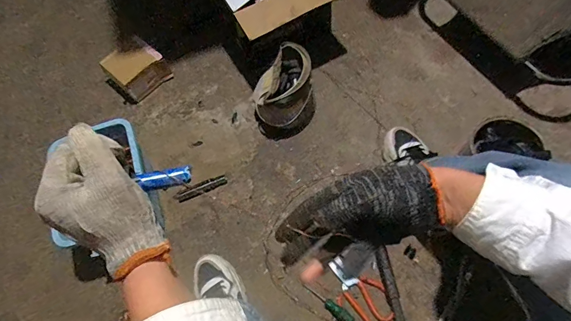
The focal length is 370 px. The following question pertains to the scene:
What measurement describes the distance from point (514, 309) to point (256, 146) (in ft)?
2.12

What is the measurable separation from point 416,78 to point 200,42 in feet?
2.01

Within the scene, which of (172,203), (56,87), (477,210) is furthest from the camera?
(56,87)

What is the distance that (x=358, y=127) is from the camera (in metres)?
0.94

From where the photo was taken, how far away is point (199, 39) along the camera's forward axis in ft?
3.52

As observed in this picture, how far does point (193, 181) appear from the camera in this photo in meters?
0.92

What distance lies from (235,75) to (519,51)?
706 mm

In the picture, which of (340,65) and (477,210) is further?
(340,65)

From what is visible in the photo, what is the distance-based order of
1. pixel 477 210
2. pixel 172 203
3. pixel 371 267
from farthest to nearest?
1. pixel 172 203
2. pixel 371 267
3. pixel 477 210

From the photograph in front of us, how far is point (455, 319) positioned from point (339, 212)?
558 millimetres

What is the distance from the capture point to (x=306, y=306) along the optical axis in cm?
78.5

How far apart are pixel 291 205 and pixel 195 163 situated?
0.27 metres

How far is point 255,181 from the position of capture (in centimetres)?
90.9

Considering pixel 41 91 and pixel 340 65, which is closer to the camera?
pixel 340 65

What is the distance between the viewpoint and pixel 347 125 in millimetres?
943

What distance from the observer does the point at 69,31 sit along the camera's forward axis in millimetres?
1185

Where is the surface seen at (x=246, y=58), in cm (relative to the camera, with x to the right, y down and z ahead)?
(-11.2, -29.6, 107.8)

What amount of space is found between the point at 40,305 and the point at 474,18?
1.20 m

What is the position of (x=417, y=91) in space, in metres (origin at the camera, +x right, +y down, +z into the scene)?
(0.339, -0.178, 0.957)

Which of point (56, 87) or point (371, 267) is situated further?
point (56, 87)

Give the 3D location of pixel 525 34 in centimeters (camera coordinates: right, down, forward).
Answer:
(56.0, -29.5, 87.3)

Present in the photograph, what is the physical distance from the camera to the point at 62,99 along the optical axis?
108.9 cm

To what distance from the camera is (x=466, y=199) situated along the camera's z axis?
0.34 meters
